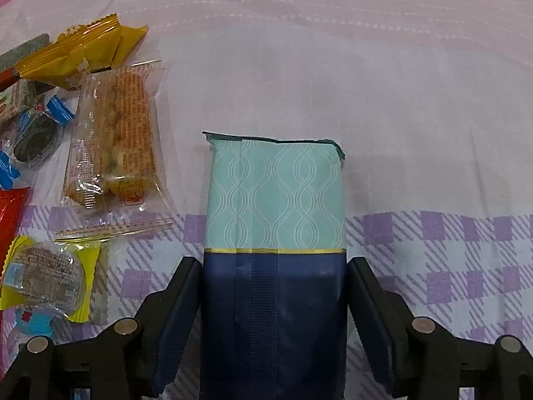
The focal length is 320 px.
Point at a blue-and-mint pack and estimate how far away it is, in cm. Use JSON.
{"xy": [274, 271], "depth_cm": 10.4}
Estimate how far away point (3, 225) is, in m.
0.12
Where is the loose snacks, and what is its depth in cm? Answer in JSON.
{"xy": [36, 138], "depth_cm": 13.8}
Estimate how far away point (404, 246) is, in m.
0.13
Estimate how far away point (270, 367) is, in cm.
9.1
